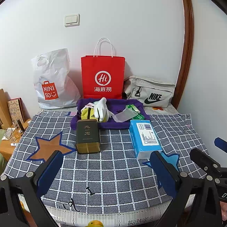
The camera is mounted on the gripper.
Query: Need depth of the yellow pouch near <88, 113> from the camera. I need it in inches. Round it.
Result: I'd estimate 19 inches.
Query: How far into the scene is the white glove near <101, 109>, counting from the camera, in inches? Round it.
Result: It's roughly 18 inches from the lens.
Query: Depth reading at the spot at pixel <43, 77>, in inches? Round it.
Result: Depth: 16 inches.
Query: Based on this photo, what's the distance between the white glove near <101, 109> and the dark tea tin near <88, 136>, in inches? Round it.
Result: That's roughly 6 inches.
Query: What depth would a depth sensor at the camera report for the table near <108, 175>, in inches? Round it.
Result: Approximately 11 inches.
